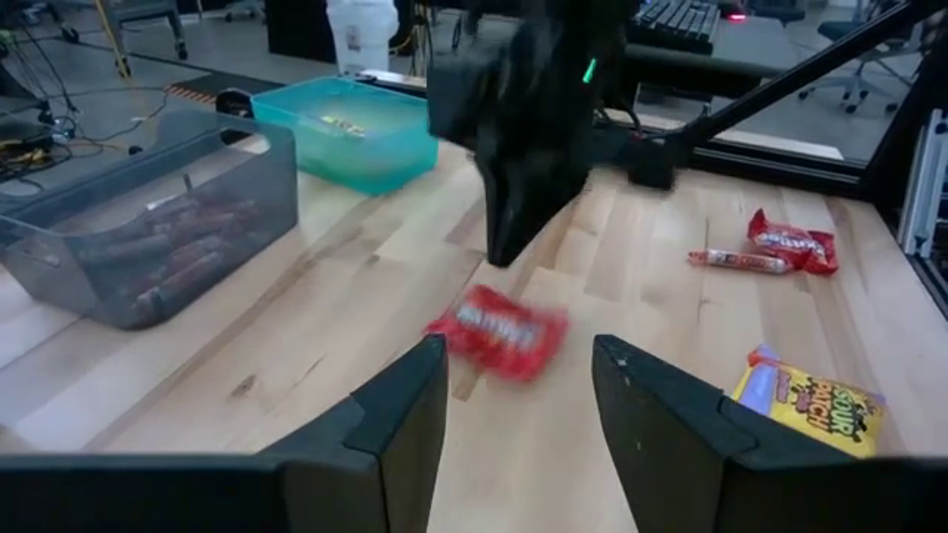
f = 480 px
the red packet seen at 498,332 z-depth: 12.2 inches.
longest extent of the red packet seen at 498,332: 3.2 inches.
the yellow packet seen at 824,407 camera distance: 10.7 inches.
